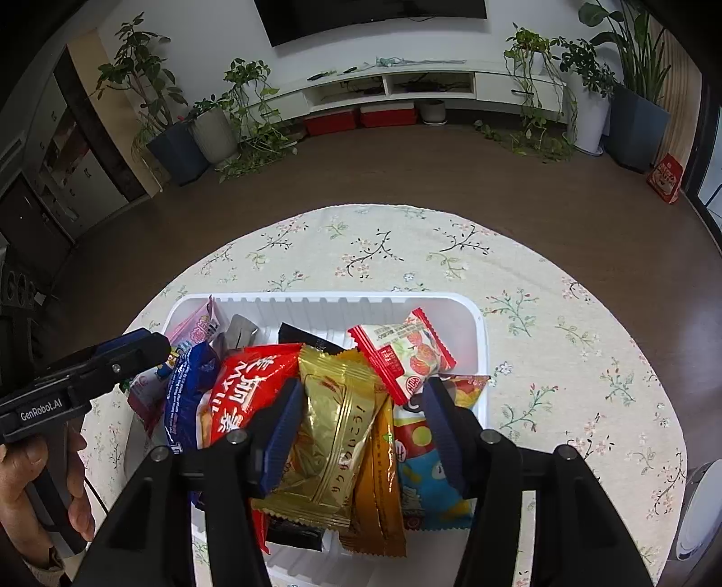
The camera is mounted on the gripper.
### Estimate the camera's range to point (305, 544).
A: 60 mm B: 538 mm C: 259 mm D: 125 mm
D

### How far does point (485, 162) lie from the point of view of this shot?
A: 2188 mm B: 1111 mm C: 564 mm D: 286 mm
B

### Between point (265, 89) and point (164, 222), how much farther out is the latter?
A: 2088 mm B: 1142 mm C: 625 mm D: 342 mm
D

